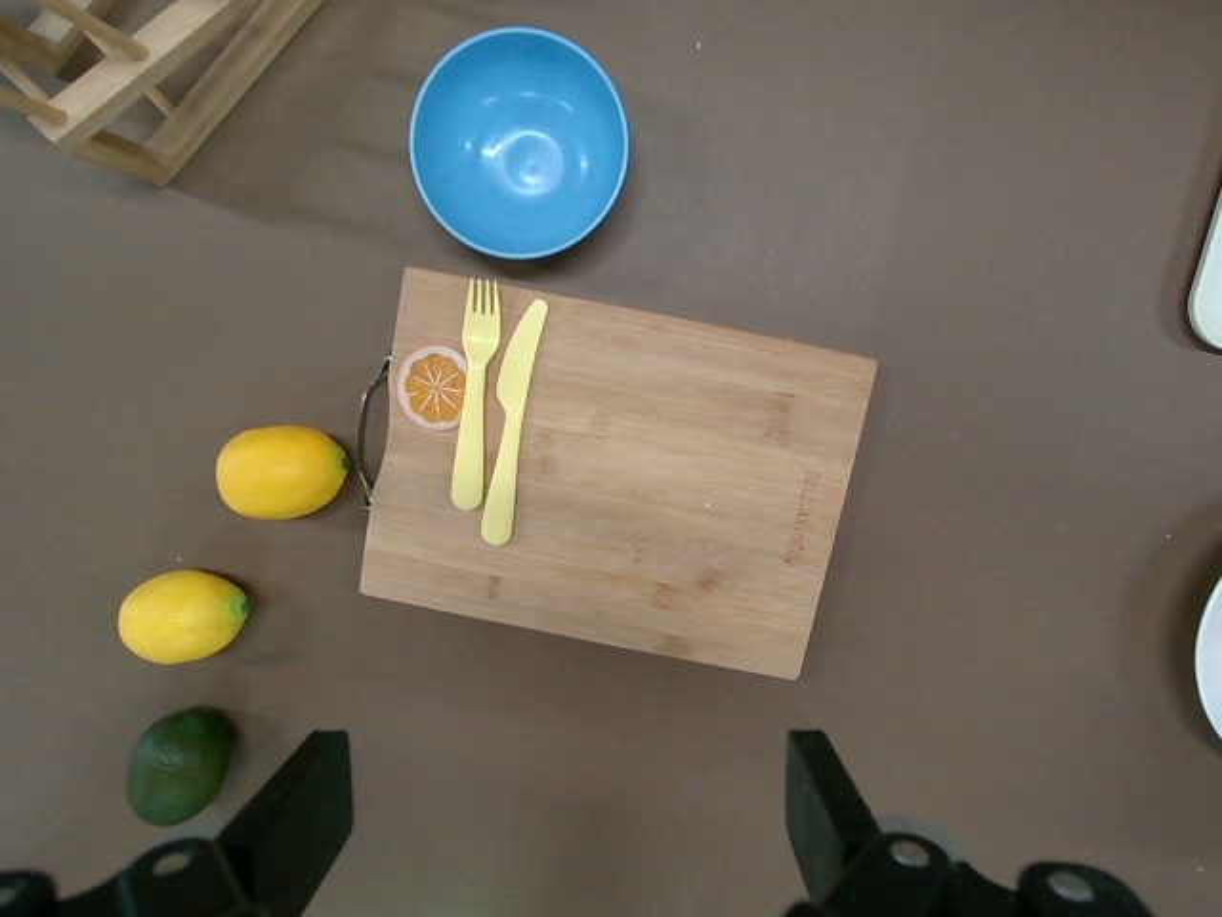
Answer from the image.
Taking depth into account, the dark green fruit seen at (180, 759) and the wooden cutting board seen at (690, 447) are 0.420 meters apart.
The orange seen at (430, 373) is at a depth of 0.507 meters.
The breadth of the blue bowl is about 0.135 meters.
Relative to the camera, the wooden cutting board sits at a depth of 0.515 meters.
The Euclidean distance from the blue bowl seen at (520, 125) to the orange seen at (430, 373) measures 0.174 meters.
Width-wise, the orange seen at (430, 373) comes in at 0.046 meters.
